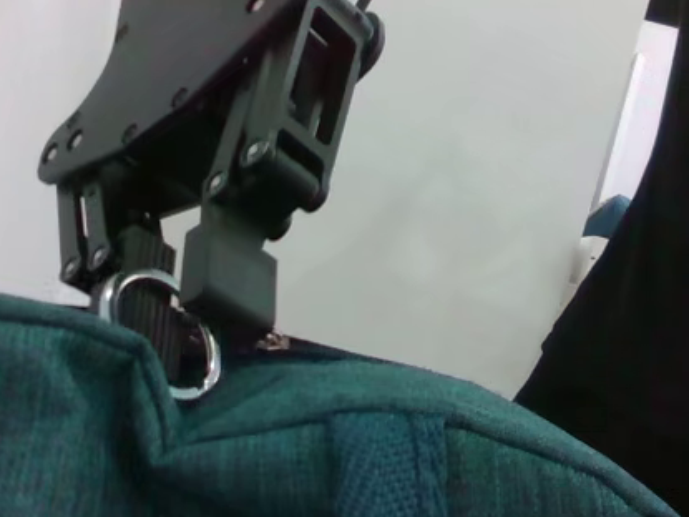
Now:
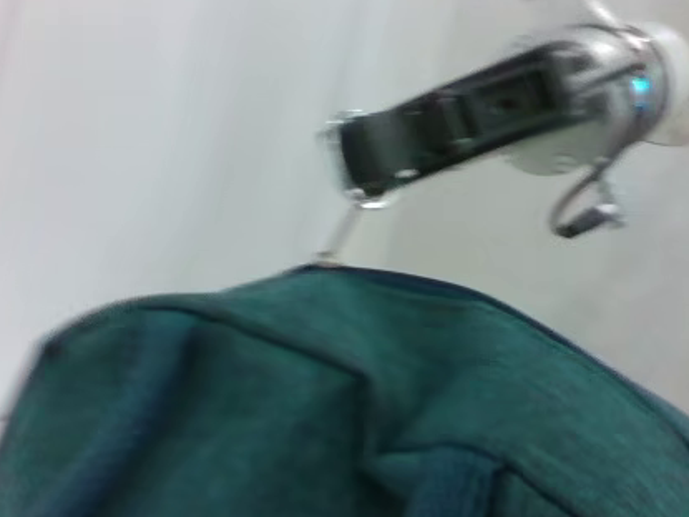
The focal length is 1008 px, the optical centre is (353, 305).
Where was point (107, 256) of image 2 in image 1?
out of view
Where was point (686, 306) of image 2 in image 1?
[456, 281]
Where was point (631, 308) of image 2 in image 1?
[405, 283]
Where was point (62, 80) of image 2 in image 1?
out of view
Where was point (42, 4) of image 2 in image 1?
out of view
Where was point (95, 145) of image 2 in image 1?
out of view
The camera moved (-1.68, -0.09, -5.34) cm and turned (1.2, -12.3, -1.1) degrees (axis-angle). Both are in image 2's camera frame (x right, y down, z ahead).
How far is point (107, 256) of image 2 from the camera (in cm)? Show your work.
Match in image 1: out of view, so can't triangulate
Estimated depth: about 79.5 cm
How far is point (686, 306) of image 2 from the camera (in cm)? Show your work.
Match in image 1: (456, 281)
Lens distortion: small
Without the rotation = (456, 281) rotated by (-1.2, 12.3, 1.1) degrees = (683, 306)
Disparity in x = 683 - 686 = -3 px, too small to triangulate
Estimated depth: about 150.5 cm
